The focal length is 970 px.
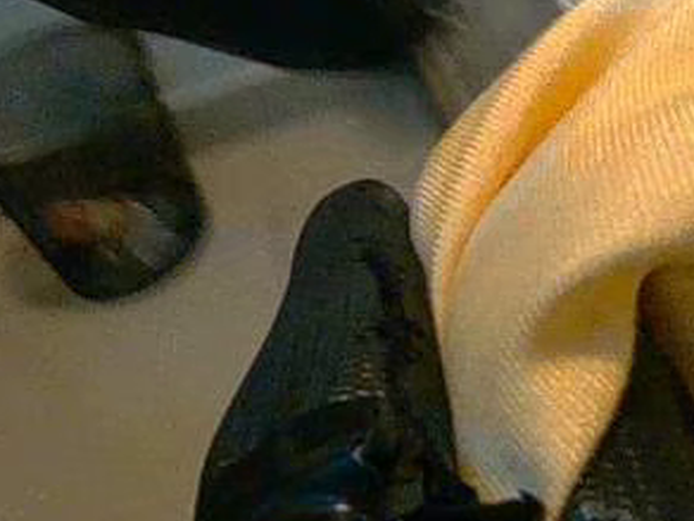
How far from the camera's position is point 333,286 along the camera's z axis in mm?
73

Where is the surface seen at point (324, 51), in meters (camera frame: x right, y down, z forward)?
(-0.002, -0.022, 0.099)

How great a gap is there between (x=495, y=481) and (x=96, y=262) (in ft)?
3.25

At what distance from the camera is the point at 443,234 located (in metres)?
0.07

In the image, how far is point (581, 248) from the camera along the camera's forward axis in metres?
0.06

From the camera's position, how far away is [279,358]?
0.07m

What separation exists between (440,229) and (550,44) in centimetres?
2.1

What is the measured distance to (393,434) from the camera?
6.1cm

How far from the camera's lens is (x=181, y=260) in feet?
3.42

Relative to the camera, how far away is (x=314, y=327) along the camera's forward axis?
0.228ft

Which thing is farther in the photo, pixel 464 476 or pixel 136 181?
pixel 136 181

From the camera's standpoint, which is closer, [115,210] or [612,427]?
[612,427]

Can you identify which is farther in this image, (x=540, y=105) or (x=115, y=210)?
(x=115, y=210)

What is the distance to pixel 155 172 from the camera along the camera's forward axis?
0.97m

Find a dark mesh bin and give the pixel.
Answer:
[84, 162]

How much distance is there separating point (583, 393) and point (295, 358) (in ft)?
0.06

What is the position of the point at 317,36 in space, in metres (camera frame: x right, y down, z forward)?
(-0.003, -0.023, 0.098)
